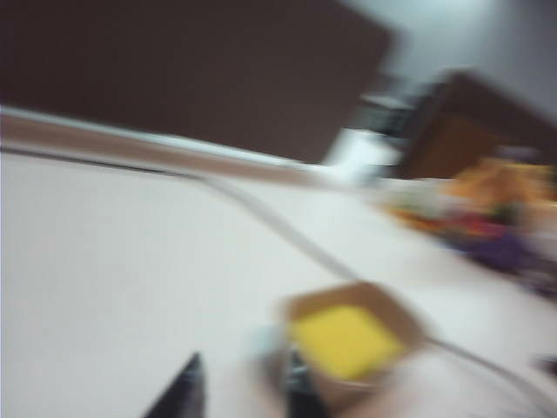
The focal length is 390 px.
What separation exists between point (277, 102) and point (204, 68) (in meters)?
0.17

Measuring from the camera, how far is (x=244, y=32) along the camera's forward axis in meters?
0.69

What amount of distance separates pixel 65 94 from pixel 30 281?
15.66 inches

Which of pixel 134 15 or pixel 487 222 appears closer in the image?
pixel 134 15

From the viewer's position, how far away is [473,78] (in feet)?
3.09

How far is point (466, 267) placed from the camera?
831 millimetres

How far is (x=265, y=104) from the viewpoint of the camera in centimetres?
79.1

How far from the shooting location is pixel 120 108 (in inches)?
26.49

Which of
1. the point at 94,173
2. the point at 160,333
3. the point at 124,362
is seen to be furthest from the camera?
the point at 94,173

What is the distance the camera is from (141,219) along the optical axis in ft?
1.60

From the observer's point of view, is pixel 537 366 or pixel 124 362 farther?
pixel 537 366

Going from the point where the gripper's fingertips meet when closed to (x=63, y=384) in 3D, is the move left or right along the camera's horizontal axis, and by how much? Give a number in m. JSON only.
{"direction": "left", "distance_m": 0.142}

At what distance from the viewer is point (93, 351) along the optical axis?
11.86 inches

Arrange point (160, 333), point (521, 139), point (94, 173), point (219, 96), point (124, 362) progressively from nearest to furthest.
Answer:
1. point (124, 362)
2. point (160, 333)
3. point (94, 173)
4. point (219, 96)
5. point (521, 139)

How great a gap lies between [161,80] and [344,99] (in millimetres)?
394

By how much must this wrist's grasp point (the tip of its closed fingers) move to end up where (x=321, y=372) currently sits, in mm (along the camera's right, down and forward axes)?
(37, 91, 219)

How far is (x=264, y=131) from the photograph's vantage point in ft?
2.73

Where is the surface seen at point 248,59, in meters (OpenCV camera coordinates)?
(-0.068, -0.273, 0.720)

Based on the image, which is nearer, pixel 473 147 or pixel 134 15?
pixel 134 15

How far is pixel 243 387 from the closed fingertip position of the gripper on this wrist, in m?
0.26

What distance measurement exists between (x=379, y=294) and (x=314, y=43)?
513 millimetres

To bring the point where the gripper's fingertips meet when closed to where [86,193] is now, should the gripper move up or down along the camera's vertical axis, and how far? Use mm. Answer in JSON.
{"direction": "up", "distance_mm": 58}

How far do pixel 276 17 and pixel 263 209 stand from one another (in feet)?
1.11

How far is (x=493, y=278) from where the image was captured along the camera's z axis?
0.84 metres

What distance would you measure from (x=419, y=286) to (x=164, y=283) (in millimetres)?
424

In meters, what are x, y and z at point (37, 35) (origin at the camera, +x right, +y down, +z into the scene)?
(-0.353, -0.249, 0.563)

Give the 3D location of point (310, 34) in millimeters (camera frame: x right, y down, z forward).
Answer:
(46, -329, 742)
